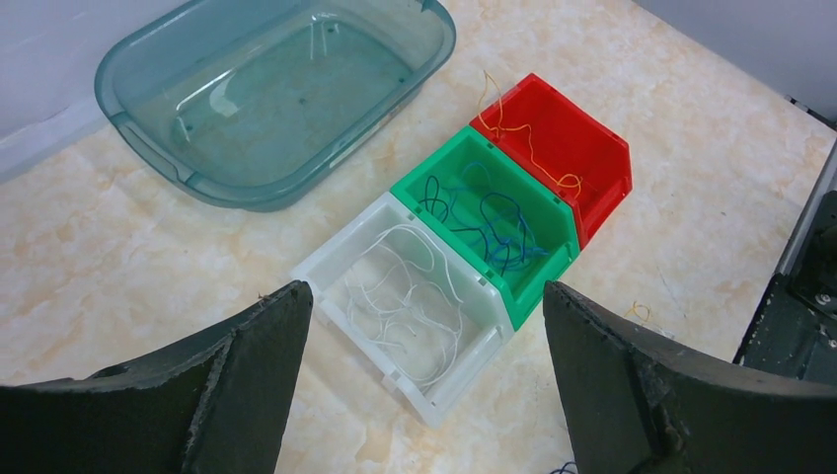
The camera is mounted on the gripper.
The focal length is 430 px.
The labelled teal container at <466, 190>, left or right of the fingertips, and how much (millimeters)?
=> Looks like 47 mm to the right.
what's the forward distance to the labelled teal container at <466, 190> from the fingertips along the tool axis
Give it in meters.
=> Approx. 0.278 m.
